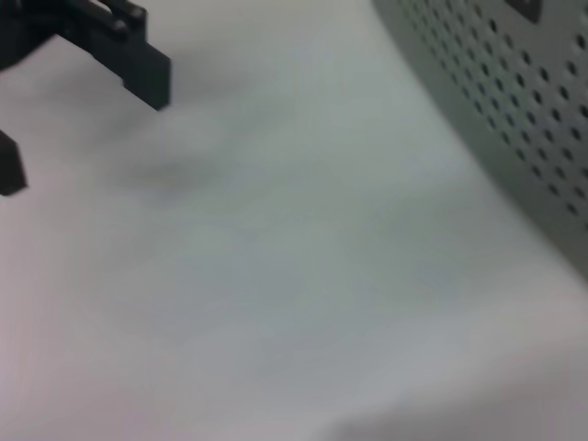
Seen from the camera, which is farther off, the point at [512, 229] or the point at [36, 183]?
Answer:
The point at [36, 183]
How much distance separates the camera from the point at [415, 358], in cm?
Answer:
22.5 centimeters
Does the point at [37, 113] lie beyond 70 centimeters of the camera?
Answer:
No
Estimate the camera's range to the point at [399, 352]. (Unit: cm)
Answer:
22.8 centimeters
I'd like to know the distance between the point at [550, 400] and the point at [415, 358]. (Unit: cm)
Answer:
5.0 centimeters
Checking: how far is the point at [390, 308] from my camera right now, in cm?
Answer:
23.9 centimeters
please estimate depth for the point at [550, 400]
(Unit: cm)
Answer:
20.8 centimeters
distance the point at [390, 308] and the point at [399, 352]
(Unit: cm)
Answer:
2.0 centimeters
